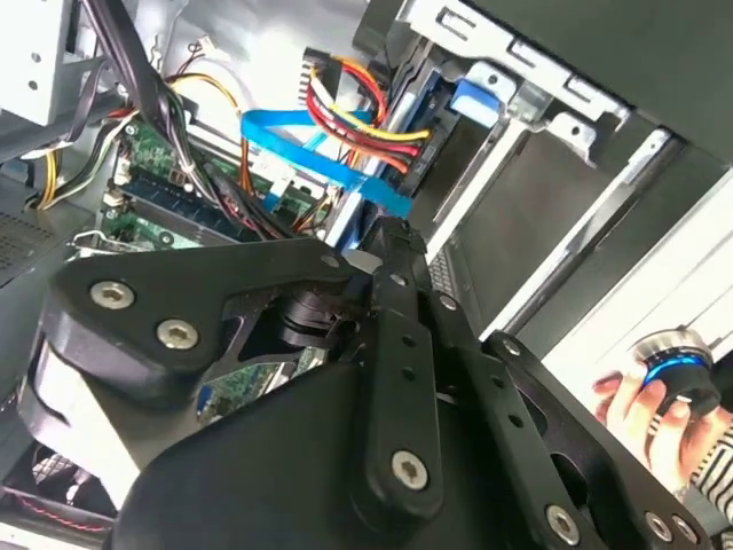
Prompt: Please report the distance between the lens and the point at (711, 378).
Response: It's about 37.6 cm away.

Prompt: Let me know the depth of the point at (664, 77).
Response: I'd estimate 13.7 cm.

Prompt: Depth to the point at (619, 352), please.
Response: Roughly 41.9 cm from the viewpoint.

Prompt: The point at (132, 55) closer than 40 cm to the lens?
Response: Yep.

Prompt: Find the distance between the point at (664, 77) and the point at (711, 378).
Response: 34.4 cm

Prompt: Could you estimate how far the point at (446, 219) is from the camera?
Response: Around 18.6 cm.

